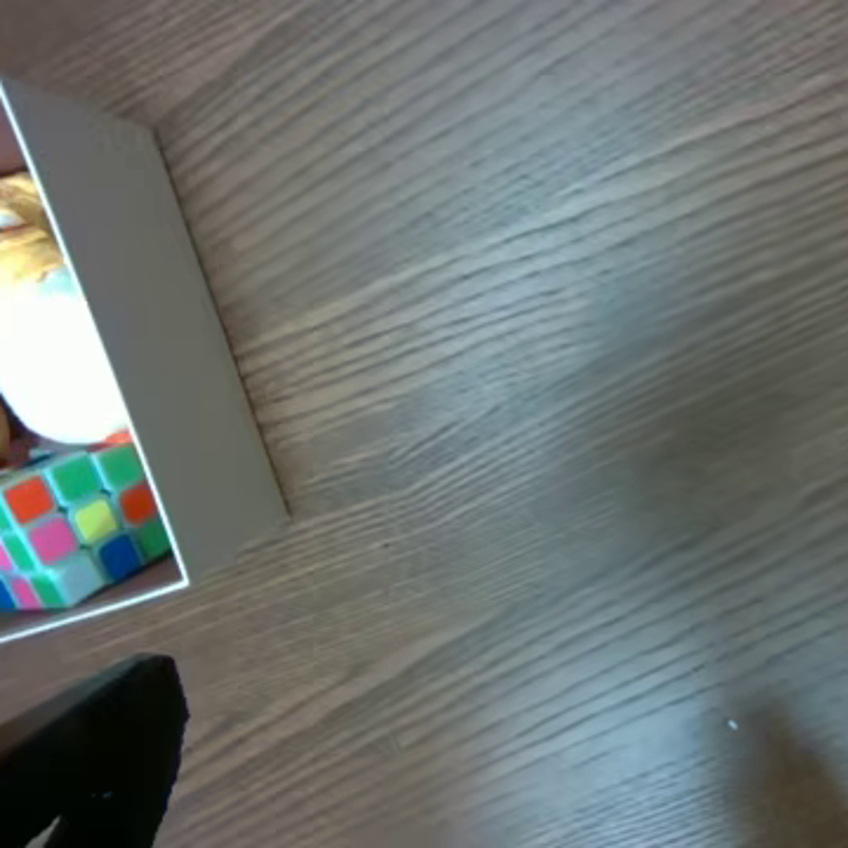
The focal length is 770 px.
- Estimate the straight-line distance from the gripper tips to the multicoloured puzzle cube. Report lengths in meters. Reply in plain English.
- Around 0.289 m to the multicoloured puzzle cube.
